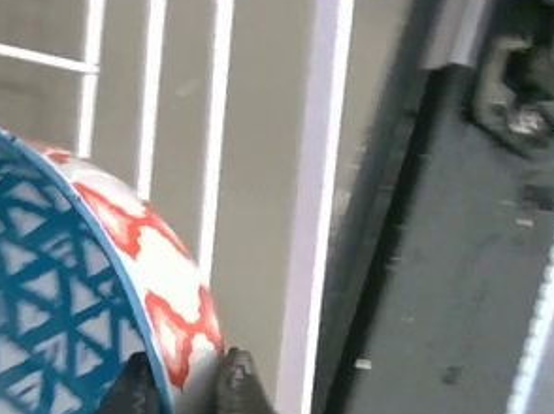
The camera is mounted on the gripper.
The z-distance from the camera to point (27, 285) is eighteen centimetres.
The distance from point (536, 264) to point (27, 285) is thirty-one centimetres.
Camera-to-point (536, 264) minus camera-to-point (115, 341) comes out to twenty-five centimetres.
